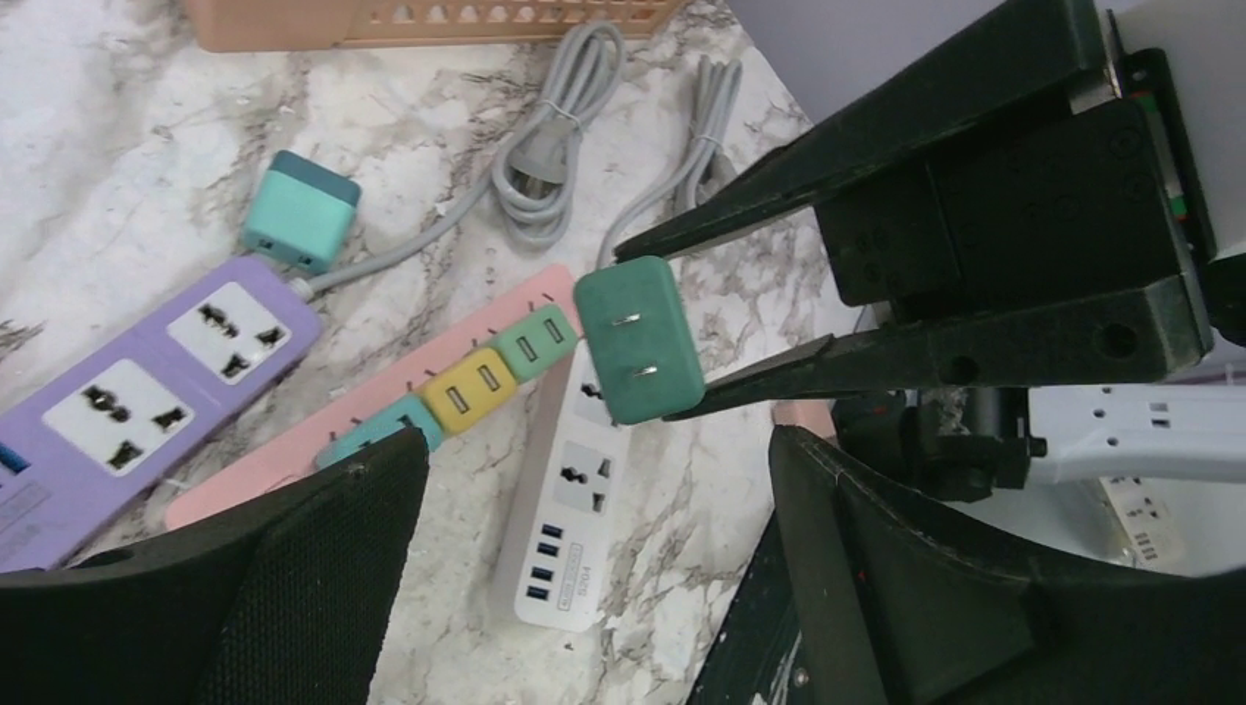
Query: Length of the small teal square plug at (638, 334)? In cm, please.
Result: I'd guess 4.1 centimeters.
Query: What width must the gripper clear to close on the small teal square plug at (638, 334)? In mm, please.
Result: Best guess: 26 millimeters.
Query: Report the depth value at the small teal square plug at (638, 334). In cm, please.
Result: Depth: 16.3 centimeters.
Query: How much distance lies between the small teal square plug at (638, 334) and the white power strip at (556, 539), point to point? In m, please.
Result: About 0.200 meters.
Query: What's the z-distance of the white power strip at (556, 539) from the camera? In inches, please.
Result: Maybe 13.1 inches.
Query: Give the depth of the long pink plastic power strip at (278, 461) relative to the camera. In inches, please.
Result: 10.5 inches from the camera.
